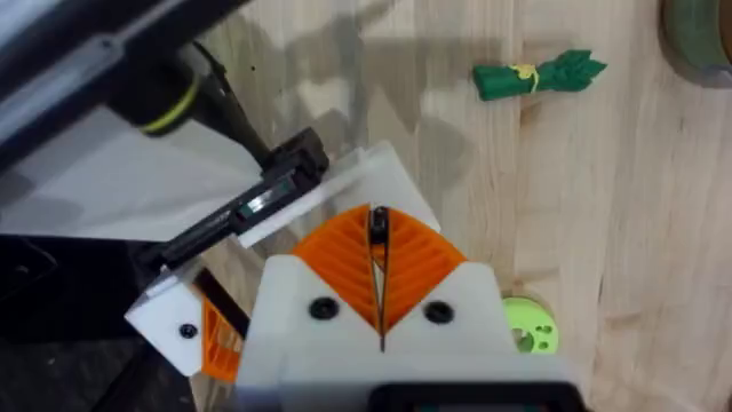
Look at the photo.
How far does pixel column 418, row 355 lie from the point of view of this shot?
10.6 centimetres.
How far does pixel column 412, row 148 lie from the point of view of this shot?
38.5 centimetres.
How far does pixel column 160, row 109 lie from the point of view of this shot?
8.8 centimetres.
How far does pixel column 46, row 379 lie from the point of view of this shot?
149.3 centimetres.
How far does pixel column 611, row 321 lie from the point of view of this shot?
44.3 centimetres.
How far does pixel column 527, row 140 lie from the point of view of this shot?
38.3 centimetres.
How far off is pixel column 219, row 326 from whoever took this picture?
24.4 centimetres.
